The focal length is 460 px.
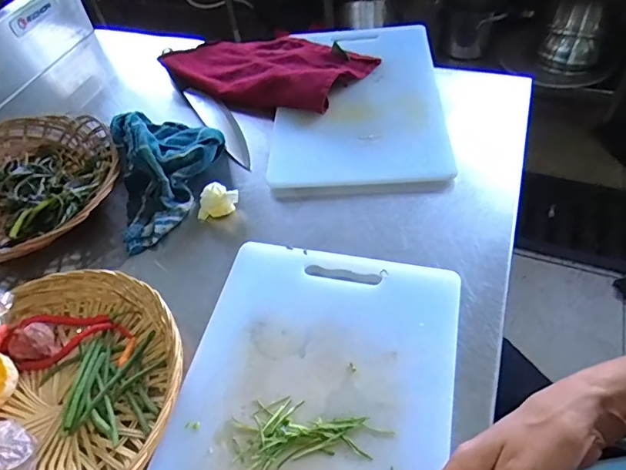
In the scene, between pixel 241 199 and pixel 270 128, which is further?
pixel 270 128

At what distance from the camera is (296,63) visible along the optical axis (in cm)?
68.1

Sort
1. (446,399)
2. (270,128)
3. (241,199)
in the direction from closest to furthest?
(446,399), (241,199), (270,128)

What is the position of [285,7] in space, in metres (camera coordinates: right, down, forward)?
(-0.104, -0.852, 1.714)

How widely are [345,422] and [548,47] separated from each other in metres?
2.117

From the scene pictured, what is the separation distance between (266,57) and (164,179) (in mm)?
280

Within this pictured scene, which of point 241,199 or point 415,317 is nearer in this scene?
point 415,317

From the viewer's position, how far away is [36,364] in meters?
0.426

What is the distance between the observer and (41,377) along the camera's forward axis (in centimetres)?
41.7

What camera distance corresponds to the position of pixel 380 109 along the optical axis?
60.2 centimetres

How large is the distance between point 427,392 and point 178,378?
205mm

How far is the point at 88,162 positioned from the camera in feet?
1.908

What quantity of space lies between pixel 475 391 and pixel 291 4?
1.635 m

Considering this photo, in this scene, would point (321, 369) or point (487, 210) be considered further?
point (487, 210)

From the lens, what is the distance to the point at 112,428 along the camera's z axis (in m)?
0.378

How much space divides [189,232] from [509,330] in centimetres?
119.0

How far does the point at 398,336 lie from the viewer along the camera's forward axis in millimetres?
414

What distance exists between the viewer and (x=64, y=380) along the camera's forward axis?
0.417 m

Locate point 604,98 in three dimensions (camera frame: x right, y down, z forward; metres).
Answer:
(1.217, -0.572, 1.916)

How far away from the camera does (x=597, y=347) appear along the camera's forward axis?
1.381 metres

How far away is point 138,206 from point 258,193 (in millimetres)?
143

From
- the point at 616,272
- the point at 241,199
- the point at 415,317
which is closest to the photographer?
the point at 415,317

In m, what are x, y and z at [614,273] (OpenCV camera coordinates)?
(0.995, 0.128, 1.514)
